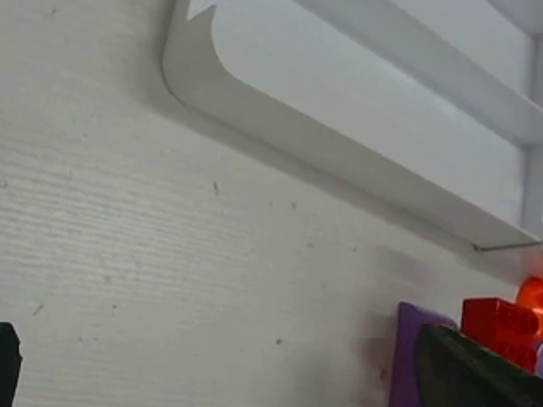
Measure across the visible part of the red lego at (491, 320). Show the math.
Actual size ~ 3.9 cm
Edge pixels: (463, 307), (536, 343)
Size in pixels = sqrt((536 - 463)**2 + (343 - 307)**2) = 81 px
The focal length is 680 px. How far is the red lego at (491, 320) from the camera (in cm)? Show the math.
Depth = focal length * actual size / size in pixels = 680 * 3.9 / 81 = 32.7 cm
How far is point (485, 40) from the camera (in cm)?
41.4
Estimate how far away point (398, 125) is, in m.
0.359
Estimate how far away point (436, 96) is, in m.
0.381
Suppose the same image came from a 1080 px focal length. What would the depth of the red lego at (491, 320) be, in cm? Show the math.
Depth = focal length * actual size / size in pixels = 1080 * 3.9 / 81 = 52.0 cm
